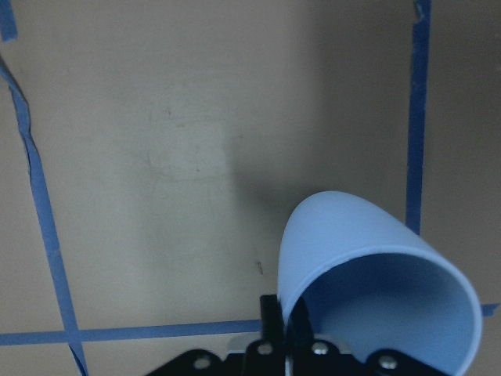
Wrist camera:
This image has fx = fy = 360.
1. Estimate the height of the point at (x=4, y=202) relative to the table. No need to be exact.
0 cm.
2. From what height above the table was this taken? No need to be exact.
23 cm.
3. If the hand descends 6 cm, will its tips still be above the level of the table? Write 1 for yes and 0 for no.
1.
